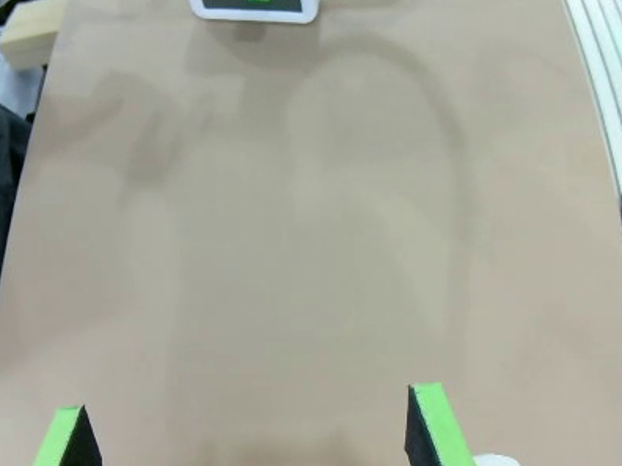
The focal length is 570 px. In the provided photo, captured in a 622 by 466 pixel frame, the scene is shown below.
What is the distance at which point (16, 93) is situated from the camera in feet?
5.229

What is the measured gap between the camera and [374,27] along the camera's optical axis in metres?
0.580

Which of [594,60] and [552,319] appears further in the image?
[594,60]

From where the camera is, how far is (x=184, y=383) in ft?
1.515

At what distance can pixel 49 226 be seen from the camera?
522 millimetres

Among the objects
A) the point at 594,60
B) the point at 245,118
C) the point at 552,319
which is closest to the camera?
the point at 552,319

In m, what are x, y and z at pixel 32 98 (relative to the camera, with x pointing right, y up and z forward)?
(-0.847, 0.425, 1.580)

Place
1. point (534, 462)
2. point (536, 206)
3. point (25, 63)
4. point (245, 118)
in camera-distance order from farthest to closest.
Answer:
point (25, 63), point (245, 118), point (536, 206), point (534, 462)

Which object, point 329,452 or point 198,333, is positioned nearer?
point 329,452

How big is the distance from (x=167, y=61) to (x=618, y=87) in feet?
1.928

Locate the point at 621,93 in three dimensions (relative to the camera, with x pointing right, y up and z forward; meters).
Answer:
(0.428, 0.191, 0.690)

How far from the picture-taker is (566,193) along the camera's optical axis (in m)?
0.501

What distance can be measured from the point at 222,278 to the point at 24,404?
22.0cm

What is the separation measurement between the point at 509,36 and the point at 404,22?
0.115m

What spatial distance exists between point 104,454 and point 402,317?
280 mm

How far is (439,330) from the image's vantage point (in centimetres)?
46.5

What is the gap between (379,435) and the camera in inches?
17.24

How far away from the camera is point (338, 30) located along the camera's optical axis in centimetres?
58.2

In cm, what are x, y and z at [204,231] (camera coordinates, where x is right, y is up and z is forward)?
(-9.5, 0.2, 51.0)

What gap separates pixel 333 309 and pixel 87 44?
1.365 ft

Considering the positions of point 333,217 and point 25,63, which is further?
point 25,63

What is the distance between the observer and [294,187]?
1.705 ft

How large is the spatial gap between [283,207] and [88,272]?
0.191 m
